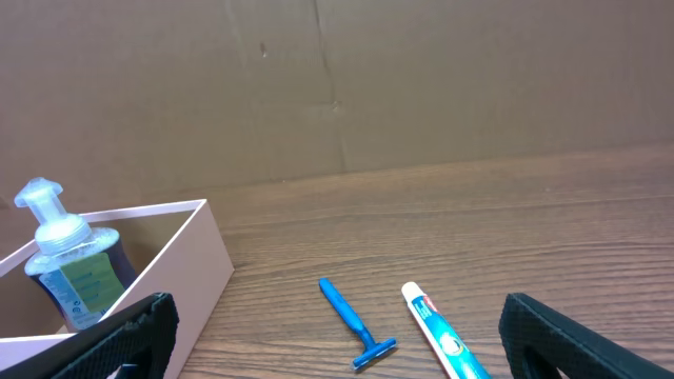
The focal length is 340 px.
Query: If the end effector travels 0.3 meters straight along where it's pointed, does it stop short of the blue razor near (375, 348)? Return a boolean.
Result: false
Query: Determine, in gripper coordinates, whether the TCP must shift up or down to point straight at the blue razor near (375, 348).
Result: down
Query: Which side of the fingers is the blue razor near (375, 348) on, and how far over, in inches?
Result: right: 1.3
